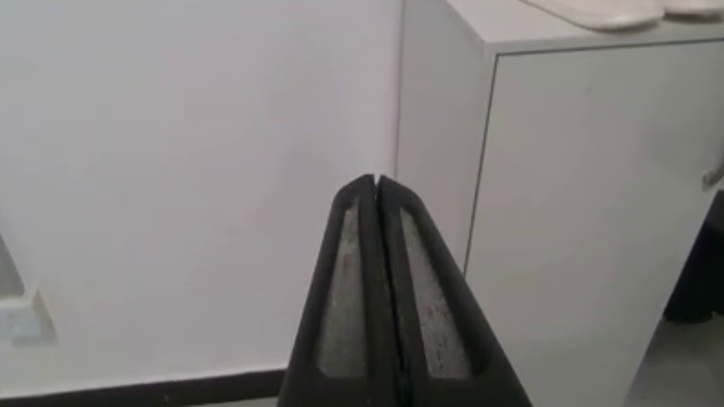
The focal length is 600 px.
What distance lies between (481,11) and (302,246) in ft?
1.61

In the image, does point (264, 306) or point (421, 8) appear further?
point (264, 306)

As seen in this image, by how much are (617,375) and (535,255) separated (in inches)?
11.56

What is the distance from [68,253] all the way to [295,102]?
40.8 centimetres

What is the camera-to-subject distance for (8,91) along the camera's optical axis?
0.71 m

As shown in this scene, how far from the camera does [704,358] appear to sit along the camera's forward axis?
1.02 m

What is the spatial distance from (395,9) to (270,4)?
6.27 inches

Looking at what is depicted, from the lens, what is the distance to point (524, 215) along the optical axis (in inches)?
23.46

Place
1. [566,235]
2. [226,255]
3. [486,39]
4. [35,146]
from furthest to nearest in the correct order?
[226,255] > [35,146] > [566,235] > [486,39]

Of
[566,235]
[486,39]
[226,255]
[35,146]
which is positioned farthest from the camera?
[226,255]

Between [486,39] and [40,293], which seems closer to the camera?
[486,39]

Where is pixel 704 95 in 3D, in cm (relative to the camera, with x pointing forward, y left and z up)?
(56.3, -31.5, 10.0)

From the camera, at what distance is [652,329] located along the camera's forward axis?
0.75 m

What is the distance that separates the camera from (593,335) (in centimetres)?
74.0

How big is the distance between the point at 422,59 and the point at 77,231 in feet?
1.79

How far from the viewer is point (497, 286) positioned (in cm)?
64.8

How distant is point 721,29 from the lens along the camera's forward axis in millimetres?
529

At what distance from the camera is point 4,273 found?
829 millimetres

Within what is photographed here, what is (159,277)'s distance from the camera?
2.950ft

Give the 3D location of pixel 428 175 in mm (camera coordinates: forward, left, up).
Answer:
(702, -75, 33)

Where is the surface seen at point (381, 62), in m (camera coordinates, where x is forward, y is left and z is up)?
(0.794, -0.022, 0.187)

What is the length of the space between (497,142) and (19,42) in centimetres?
57.1

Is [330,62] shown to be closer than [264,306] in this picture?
Yes
